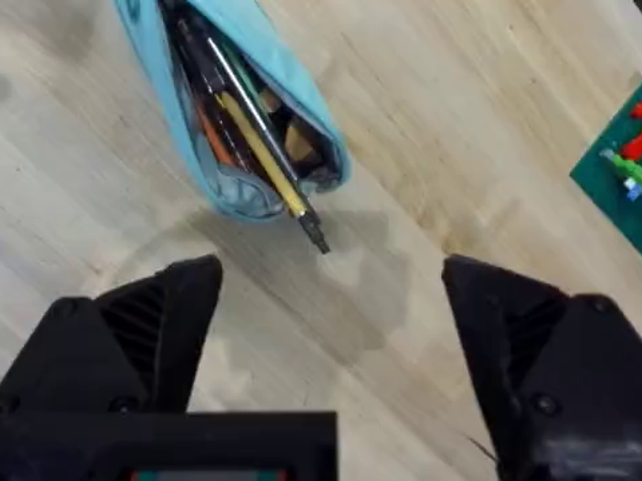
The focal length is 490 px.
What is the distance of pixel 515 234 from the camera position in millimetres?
457

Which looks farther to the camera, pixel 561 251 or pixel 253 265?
pixel 561 251

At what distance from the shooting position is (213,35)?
34.5 centimetres

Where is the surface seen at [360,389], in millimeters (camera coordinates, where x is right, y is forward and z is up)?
(35, 434, -132)

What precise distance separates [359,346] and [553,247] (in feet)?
0.695

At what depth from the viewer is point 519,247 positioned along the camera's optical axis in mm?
459

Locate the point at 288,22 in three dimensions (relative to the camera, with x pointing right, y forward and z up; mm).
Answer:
(-27, 399, 179)

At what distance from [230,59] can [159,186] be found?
4.44 inches

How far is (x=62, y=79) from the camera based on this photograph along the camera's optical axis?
0.365m

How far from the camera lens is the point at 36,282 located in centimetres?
37.1

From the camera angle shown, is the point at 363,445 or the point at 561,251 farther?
the point at 561,251

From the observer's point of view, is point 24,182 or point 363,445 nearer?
point 24,182

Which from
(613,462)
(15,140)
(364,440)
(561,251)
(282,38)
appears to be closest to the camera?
(613,462)

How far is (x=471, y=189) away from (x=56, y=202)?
1.130 feet

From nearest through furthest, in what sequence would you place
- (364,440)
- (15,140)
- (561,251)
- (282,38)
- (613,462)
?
(613,462) → (15,140) → (282,38) → (364,440) → (561,251)

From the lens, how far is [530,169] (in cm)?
45.6

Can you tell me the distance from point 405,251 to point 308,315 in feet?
0.339

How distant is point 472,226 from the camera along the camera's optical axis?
1.467 ft

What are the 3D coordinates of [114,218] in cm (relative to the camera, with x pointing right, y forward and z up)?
(-15.9, 38.0, 1.7)

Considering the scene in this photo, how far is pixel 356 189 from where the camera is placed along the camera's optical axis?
0.421 metres

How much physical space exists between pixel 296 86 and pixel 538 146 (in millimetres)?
261

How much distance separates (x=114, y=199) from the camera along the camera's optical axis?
0.379 metres

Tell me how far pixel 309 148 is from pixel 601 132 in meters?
0.298
